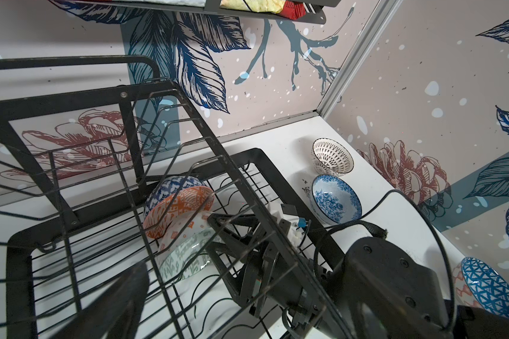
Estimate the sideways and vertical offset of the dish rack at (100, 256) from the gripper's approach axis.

8.6 in left, 7.0 in down.

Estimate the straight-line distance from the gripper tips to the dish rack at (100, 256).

12.6 in.

